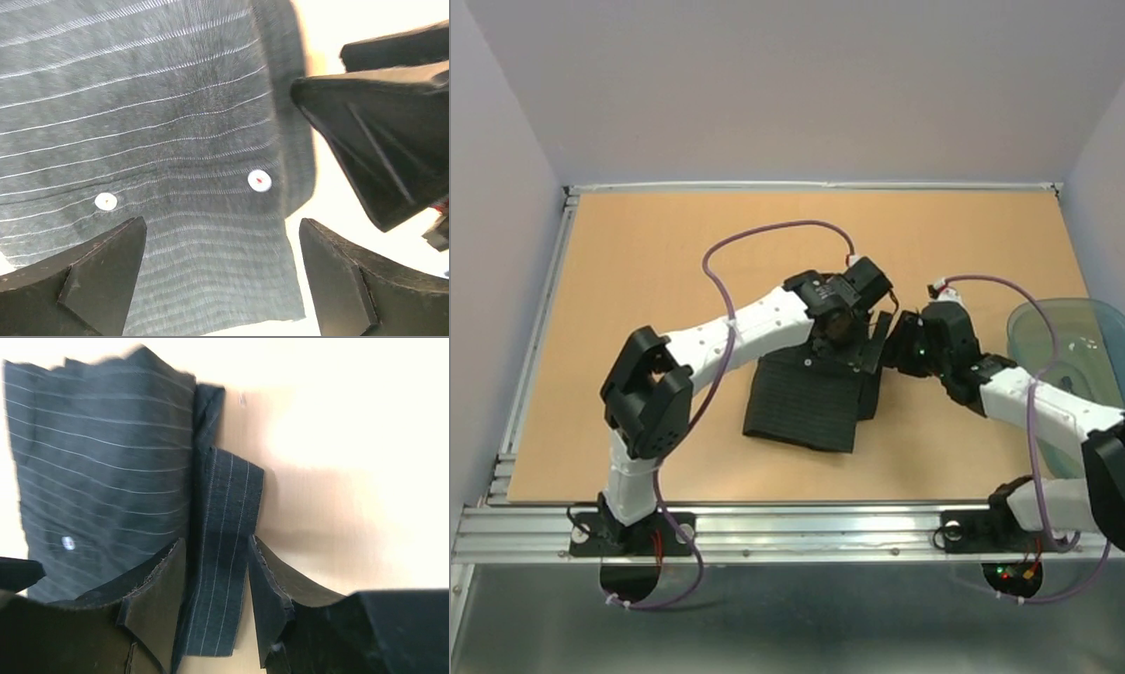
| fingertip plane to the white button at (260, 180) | 4.4 cm |
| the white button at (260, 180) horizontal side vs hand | Right |
